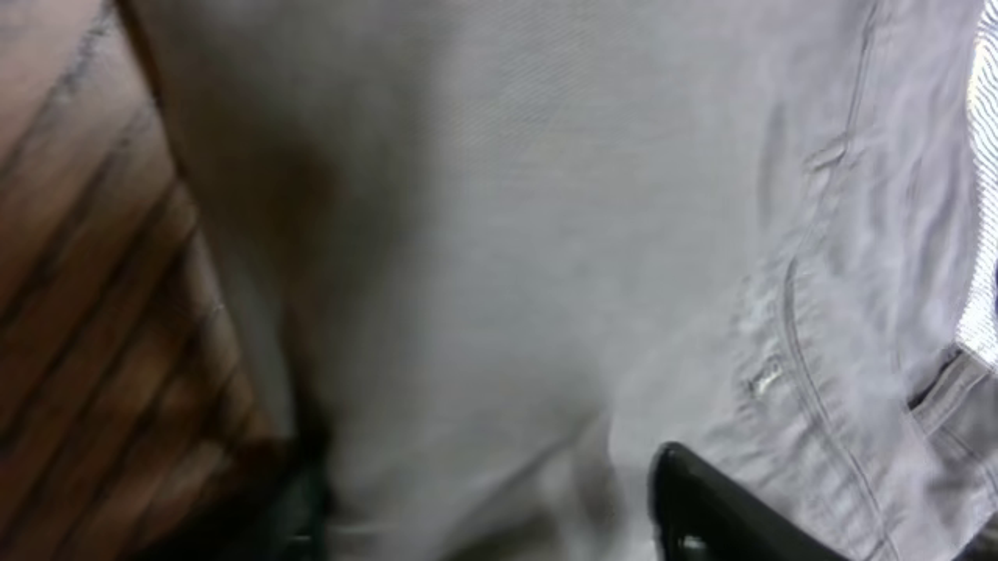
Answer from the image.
Question: Please give the horizontal and the vertical move that line up the jaws with the grey cloth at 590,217.
Answer: right: 2.2 centimeters / up: 3.3 centimeters

Question: After a 10 centimeters push forward along its pointing axis, is the end effector still shy of the grey cloth? Yes or no?
Answer: no

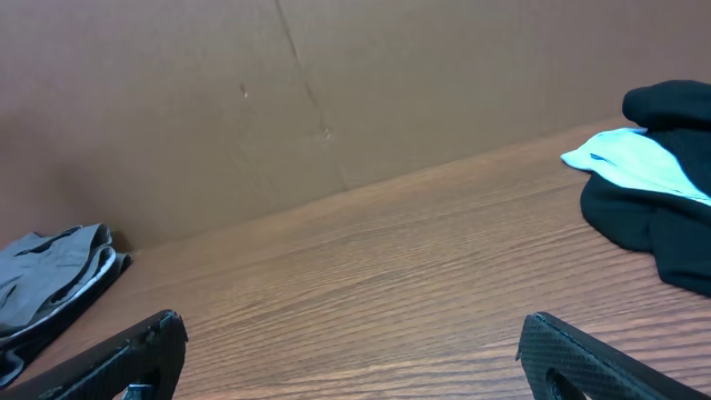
Question: After a 10 centimeters push forward along its pointing axis, is the end effector still shy of the black garment at 656,222? Yes or no?
Answer: yes

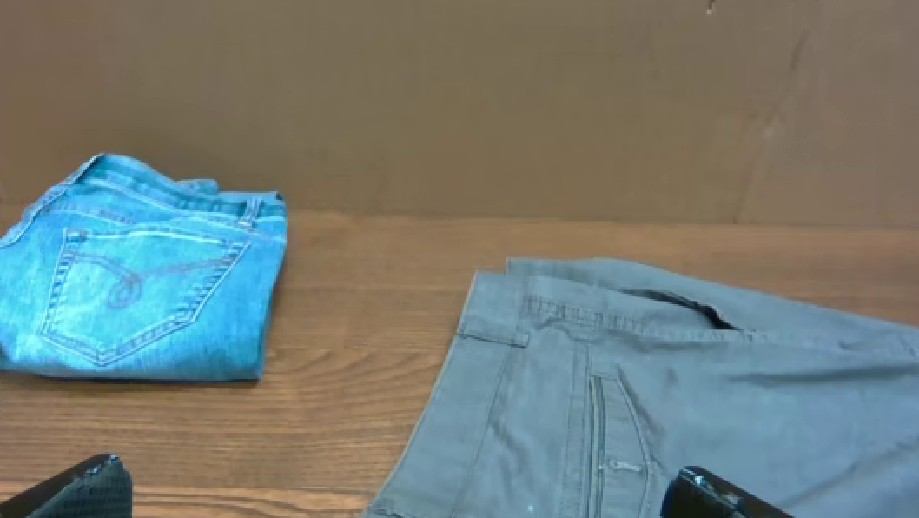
Question: After a 37 centimeters push forward along its pointing axis, is the end effector still shy of the grey cloth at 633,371? Yes or no?
Answer: no

